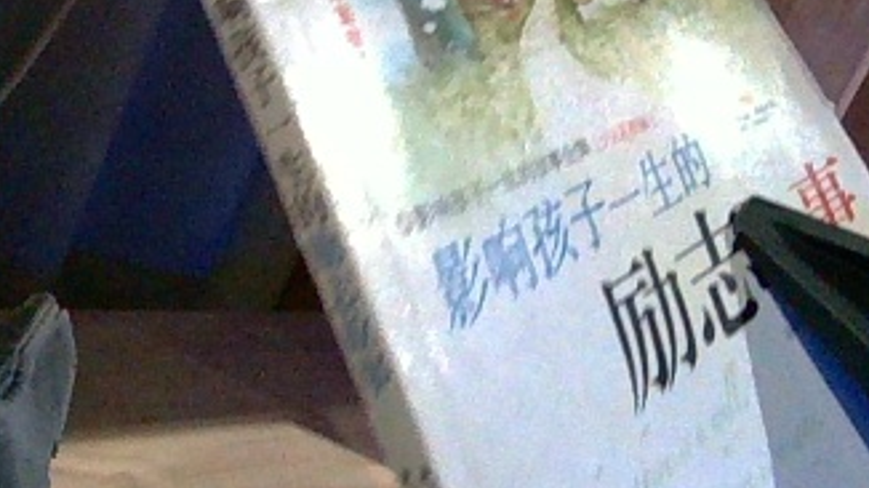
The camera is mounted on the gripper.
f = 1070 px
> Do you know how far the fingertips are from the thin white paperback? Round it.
About 9 cm
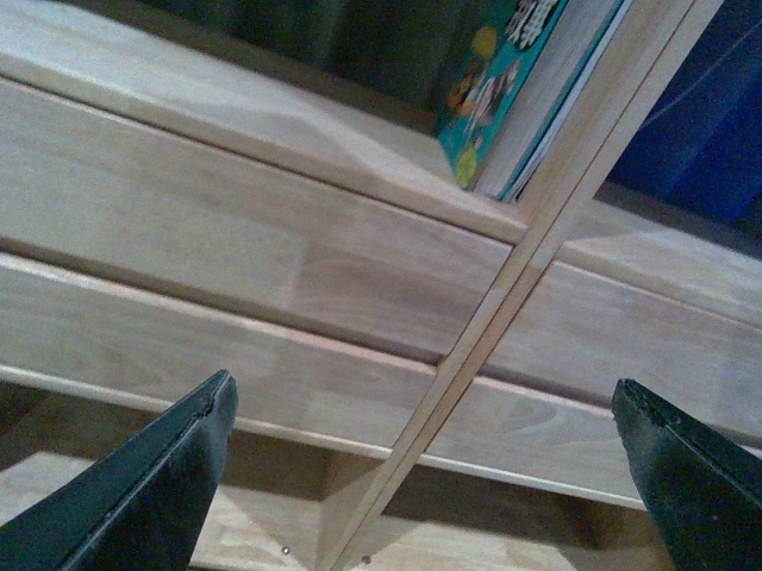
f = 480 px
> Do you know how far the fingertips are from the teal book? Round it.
About 39 cm
